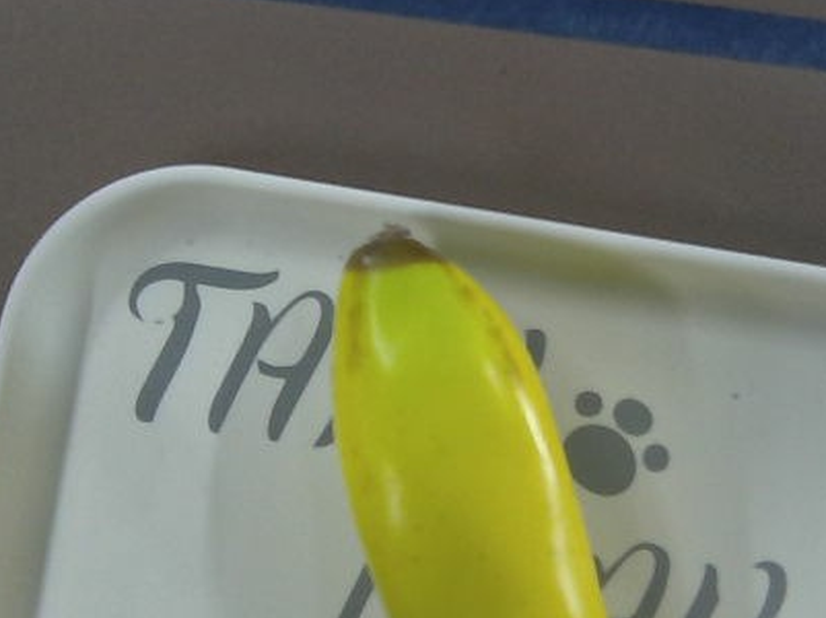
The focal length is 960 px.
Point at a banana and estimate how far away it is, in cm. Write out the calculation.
Position in the image: (454, 460)
Edge pixels: (360, 532), (568, 472)
Span in the image = √((568 - 360)² + (532 - 472)²) = 216 px
Physical span ≈ 3.2 cm
Distance = focal length · physical span / span in the image = 960 · 3.2 / 216 = 14.2 cm
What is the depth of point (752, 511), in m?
0.177
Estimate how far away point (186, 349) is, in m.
0.178
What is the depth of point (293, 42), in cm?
18.3
